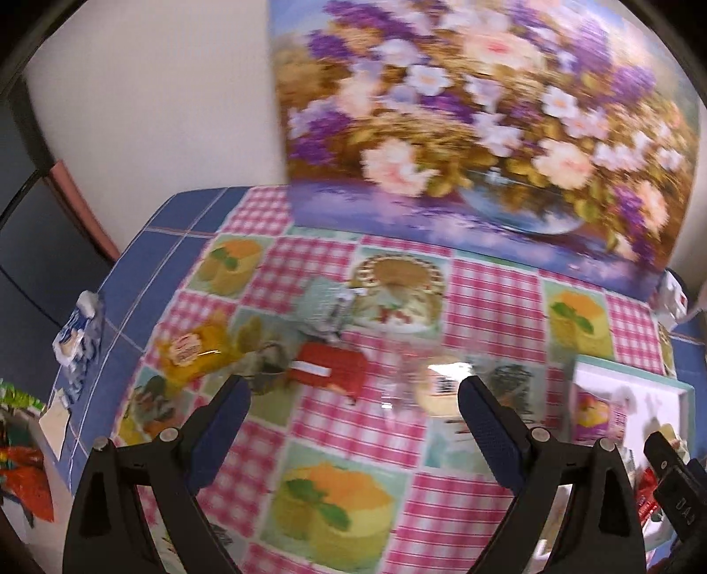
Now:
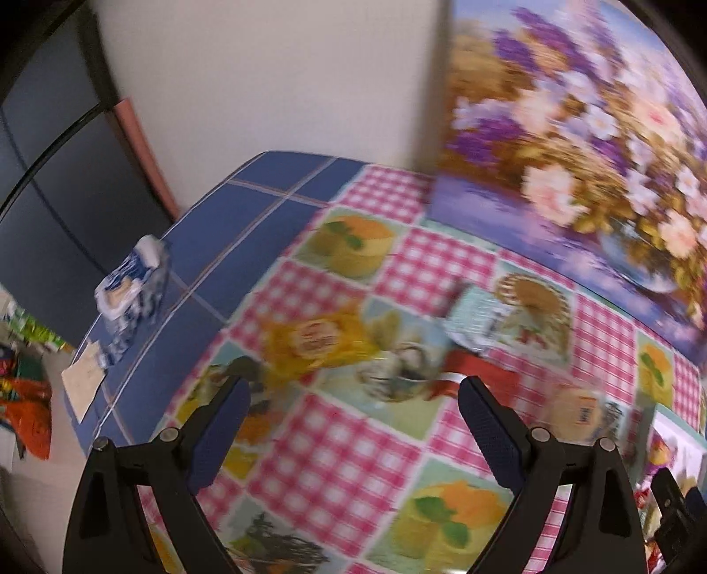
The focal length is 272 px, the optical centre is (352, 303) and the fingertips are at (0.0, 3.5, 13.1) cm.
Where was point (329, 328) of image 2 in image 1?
[193, 339]
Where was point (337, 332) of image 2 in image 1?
[199, 341]
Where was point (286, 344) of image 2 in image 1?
[169, 358]
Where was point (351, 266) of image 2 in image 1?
[227, 285]
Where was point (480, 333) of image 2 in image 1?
[322, 321]
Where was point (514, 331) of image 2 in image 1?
[371, 312]
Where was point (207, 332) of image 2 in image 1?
[131, 362]
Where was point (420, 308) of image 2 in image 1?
[279, 309]
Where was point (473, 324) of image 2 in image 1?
[314, 313]
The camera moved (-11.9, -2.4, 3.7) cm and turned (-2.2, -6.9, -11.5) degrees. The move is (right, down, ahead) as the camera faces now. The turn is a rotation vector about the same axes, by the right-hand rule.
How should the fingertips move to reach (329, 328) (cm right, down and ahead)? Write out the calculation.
In image 1: (193, 339)
Lens distortion: too large to triangulate
Depth ≈ 22.8 cm
Right of the camera = (x - centre x) * depth / focal length = (329 - 352) * 22.8 / 272 = -1.9 cm
Down from the camera = (y - centre y) * depth / focal length = (328 - 303) * 22.8 / 272 = 2.1 cm
Offset = (right, down, depth) - fingertips = (-1.9, 2.1, 22.8) - (0.0, 3.5, 13.1) = (-1.9, -1.4, 9.7) cm
Between the fingers? no
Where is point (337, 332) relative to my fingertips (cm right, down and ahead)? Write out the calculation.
In image 1: (199, 341)
Lens distortion: too large to triangulate
Depth ≈ 22.8 cm
Right of the camera = (x - centre x) * depth / focal length = (337 - 352) * 22.8 / 272 = -1.3 cm
Down from the camera = (y - centre y) * depth / focal length = (332 - 303) * 22.8 / 272 = 2.4 cm
Offset = (right, down, depth) - fingertips = (-1.3, 2.4, 22.8) - (0.0, 3.5, 13.1) = (-1.3, -1.1, 9.7) cm
Between the fingers? no
